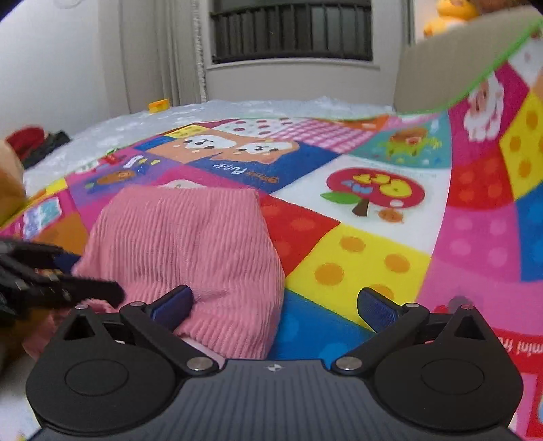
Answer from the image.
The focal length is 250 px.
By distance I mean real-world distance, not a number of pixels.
Operator: What's the length of the vector from point column 434, row 394 to point column 224, row 209? Round it.
Robot: 16 cm
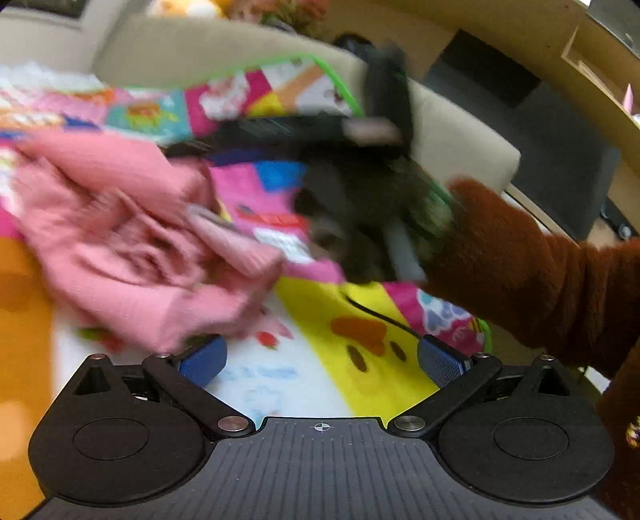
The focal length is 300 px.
Operator: What's the length of the vector from point column 440, row 414 to point column 282, row 347? Round it.
Robot: 17 cm
